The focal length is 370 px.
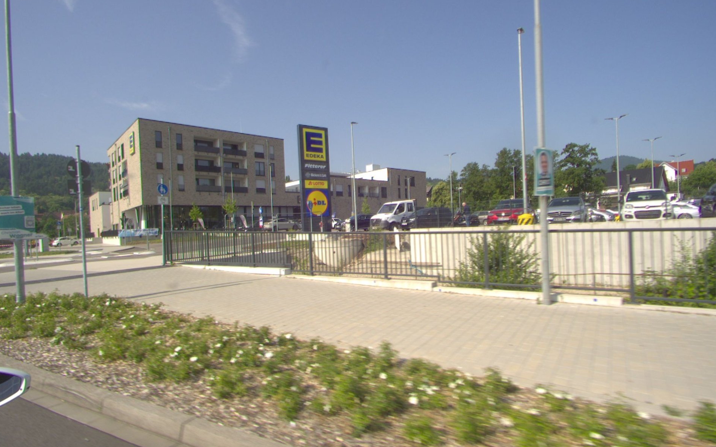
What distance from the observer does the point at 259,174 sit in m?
67.3

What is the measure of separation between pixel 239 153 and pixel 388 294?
61105 millimetres

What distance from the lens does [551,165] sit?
6.83 m

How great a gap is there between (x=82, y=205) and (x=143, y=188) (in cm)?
5298

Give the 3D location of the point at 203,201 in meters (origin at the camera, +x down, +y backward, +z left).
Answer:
(-3.37, -59.87, 24.99)

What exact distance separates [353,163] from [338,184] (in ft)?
169

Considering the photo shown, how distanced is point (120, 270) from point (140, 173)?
49067 millimetres

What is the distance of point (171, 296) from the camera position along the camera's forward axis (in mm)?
8689

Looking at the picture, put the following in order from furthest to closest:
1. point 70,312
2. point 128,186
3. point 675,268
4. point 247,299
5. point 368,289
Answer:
1. point 128,186
2. point 675,268
3. point 368,289
4. point 247,299
5. point 70,312

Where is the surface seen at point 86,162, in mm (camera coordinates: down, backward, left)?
(-1283, -8077, 5901)

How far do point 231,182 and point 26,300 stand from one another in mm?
60656

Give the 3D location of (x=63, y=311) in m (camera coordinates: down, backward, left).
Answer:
(1.56, -6.81, 5.44)

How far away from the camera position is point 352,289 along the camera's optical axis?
8843 mm

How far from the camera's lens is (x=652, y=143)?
126ft

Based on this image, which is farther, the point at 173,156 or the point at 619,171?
the point at 173,156

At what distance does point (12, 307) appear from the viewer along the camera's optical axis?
21.7 feet

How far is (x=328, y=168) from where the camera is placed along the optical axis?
29172 millimetres

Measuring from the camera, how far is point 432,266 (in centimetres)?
1750

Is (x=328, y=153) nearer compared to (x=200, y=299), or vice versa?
(x=200, y=299)

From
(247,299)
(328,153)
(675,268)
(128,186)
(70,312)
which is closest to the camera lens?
(70,312)

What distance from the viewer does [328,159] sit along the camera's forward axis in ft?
95.9

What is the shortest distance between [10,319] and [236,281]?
196 inches

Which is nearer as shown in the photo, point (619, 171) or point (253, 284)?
point (253, 284)
